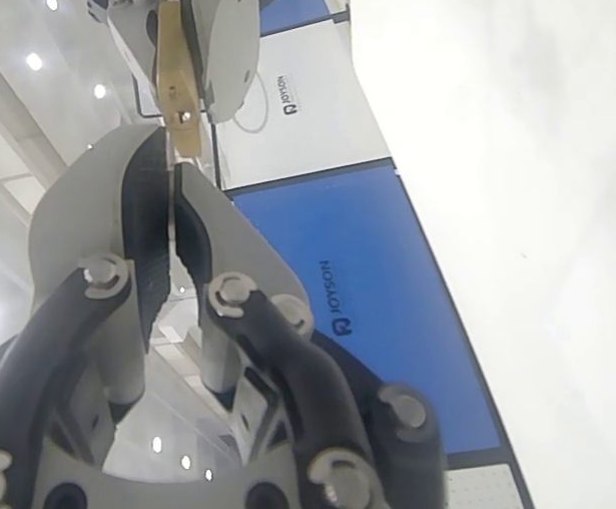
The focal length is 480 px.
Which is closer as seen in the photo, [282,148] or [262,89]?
[282,148]

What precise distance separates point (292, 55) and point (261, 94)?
1.447 feet

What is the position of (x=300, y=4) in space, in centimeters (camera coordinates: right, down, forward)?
(-1.1, -195.5, 361.6)

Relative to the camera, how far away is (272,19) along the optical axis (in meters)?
3.537

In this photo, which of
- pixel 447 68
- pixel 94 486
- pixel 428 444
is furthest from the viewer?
pixel 447 68

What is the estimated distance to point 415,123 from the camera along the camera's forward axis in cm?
59.4

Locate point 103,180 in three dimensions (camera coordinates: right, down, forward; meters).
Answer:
(-0.046, -0.016, 0.103)

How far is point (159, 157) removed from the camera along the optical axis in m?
0.119

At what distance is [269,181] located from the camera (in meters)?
2.806

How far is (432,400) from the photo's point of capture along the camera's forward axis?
7.286 feet

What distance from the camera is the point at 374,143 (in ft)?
9.505

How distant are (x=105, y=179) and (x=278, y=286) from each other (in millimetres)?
46

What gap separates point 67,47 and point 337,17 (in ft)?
10.172

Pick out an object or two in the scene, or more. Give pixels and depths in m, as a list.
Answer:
- table [579, 36]: 0.272 m
- brass padlock [175, 76]: 0.136 m

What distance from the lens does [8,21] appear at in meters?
3.830

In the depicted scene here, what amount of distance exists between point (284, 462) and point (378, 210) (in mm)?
2631

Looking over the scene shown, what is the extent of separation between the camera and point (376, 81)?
71.3cm

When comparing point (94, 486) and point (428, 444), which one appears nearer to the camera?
point (94, 486)
